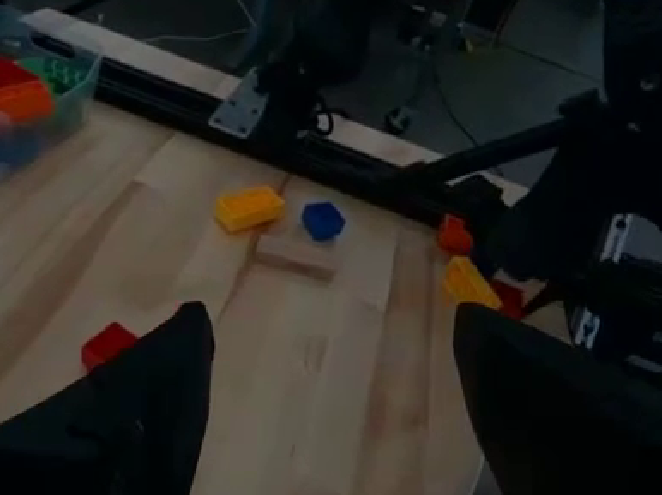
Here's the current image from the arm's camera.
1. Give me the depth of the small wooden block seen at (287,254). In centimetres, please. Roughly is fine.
Roughly 52 cm
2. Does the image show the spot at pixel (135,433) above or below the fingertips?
Below
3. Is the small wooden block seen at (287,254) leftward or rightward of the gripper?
Left
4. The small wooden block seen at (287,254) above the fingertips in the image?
Yes
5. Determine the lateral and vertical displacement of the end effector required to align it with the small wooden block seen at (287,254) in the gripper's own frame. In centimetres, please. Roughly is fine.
1 cm to the left and 14 cm down
